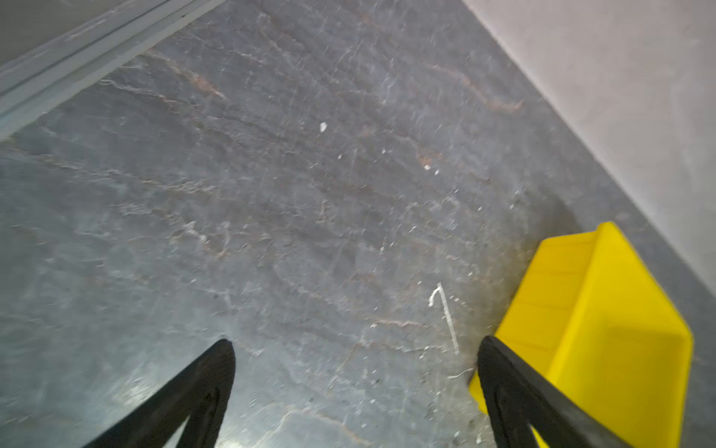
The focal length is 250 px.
1. What's the 3D distance the point at [175, 366] to the point at [586, 162]? In inches, please.
23.8 in
2. What's the 3D distance the point at [187, 263] to the point at [529, 282]? In inches, please.
14.4 in
3. What's the 3D distance the point at [93, 425] to the point at [499, 29]? In inches, please.
25.0 in
4. does the camera sit more than 10 in from the point at [187, 263]
no
